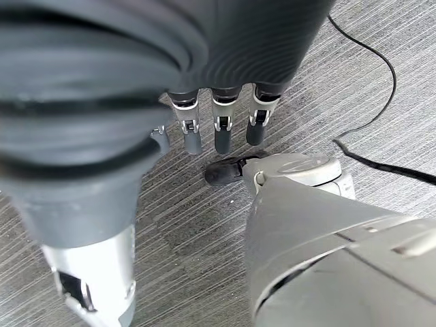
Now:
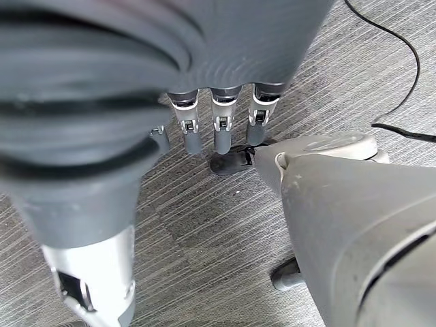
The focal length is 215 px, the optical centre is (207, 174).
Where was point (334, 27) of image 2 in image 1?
[320, 45]
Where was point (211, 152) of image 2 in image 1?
[205, 163]
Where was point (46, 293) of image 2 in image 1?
[48, 302]
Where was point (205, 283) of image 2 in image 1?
[202, 291]
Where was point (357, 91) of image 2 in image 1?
[343, 105]
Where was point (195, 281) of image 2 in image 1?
[192, 289]
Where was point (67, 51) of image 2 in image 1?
on the gripper
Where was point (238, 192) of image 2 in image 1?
[232, 202]
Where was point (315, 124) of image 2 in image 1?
[304, 136]
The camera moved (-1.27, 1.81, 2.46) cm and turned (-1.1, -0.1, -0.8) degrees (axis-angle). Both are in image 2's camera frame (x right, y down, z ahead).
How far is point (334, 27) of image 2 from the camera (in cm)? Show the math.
Match in image 1: (320, 45)
Lens distortion: small
With the camera's turn undone = (320, 45) rotated by (1.1, 0.1, 0.8) degrees = (324, 41)
Parallax in y = 41 - 27 = 14 px
Pixels from centre = 41 - 174 = -133 px
Depth = (focal length * move down - pixels from centre * move ahead) / parallax = (215 * 1.81 - (-133) * 2.46) / 14 = (389.15 - (-327.18)) / 14 = 716.33 / 14 = 51.2 cm
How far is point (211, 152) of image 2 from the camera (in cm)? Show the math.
Match in image 1: (205, 163)
Lens distortion: small
With the camera's turn undone = (205, 163) rotated by (1.1, 0.1, 0.8) degrees = (206, 159)
Parallax in y = 159 - 152 = 7 px, too small to triangulate
Depth ≈ 57.9 cm
